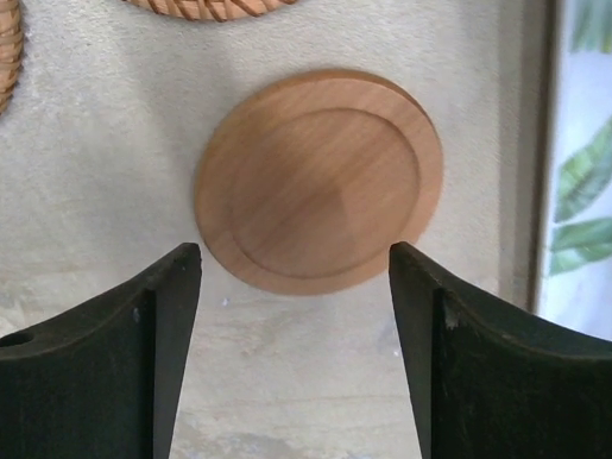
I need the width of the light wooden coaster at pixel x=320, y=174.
8.7 centimetres
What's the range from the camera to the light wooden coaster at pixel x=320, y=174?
16.0 centimetres
